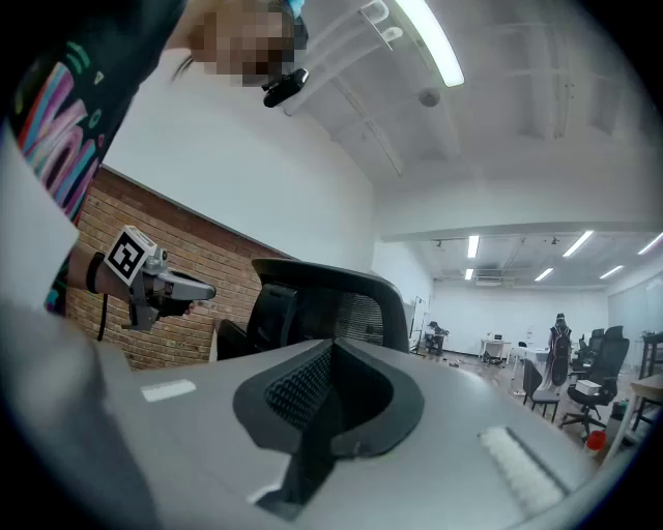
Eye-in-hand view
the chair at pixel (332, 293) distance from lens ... 21 cm.
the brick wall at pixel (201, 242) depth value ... 95 cm.
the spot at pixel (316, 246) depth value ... 159 cm.
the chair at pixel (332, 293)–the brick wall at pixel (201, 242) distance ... 124 cm.
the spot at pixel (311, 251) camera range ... 155 cm.
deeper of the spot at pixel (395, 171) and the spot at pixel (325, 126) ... The spot at pixel (395, 171).
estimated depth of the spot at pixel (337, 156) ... 182 cm.
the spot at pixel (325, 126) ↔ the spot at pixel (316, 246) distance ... 156 cm.
